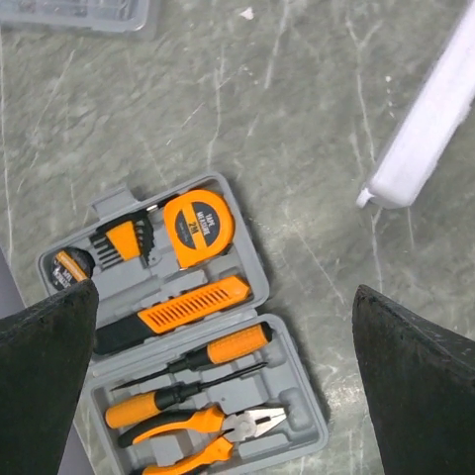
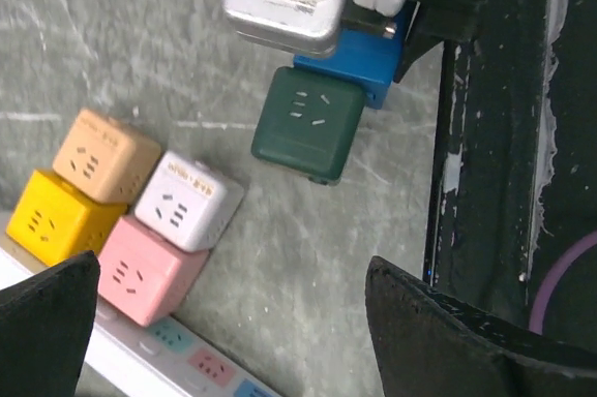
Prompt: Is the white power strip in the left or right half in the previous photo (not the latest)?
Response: right

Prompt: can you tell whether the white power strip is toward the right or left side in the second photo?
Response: left

